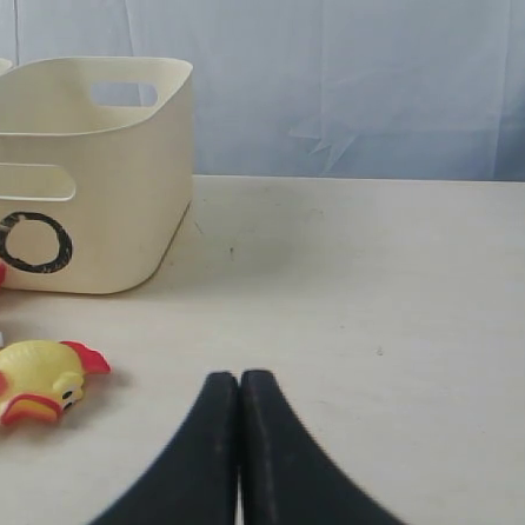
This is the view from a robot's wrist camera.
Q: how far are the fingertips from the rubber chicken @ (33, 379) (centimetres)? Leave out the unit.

26.4

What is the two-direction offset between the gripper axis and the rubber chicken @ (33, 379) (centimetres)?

left 12.1, down 11.9

